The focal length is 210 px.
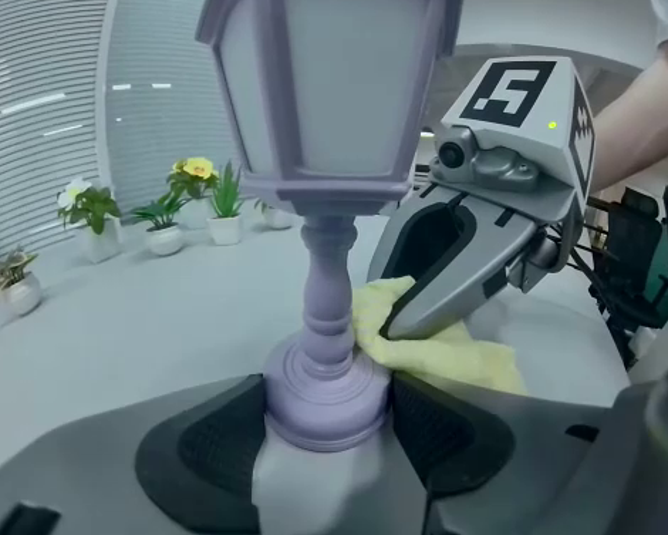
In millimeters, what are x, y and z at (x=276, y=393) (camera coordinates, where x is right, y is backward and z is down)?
(-25, -85, 56)

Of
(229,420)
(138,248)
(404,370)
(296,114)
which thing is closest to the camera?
(296,114)

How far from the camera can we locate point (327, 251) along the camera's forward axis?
0.07 m

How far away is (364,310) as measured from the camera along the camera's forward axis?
4.33 inches

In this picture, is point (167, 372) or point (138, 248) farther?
point (138, 248)

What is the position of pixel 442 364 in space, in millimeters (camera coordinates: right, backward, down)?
(57, -100, 51)

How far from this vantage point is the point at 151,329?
0.483ft

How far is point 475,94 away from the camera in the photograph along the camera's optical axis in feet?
0.37

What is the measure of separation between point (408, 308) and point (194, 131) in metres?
0.89

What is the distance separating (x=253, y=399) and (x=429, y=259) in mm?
148

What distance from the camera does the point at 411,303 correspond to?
109mm

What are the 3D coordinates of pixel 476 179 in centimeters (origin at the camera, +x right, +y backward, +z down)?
(9.0, -11.5, -5.5)

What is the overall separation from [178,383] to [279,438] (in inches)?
3.13

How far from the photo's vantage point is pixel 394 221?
0.518 feet

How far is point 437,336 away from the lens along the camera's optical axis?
0.11 meters

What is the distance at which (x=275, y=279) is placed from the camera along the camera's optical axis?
0.24 m

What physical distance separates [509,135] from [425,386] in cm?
13.4

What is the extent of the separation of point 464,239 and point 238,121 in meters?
0.12

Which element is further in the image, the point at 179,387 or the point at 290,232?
the point at 290,232

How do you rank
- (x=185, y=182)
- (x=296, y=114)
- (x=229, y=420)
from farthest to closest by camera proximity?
(x=185, y=182)
(x=229, y=420)
(x=296, y=114)

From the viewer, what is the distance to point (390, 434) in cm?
8.1

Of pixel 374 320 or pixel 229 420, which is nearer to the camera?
pixel 229 420

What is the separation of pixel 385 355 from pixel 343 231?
7.7 centimetres
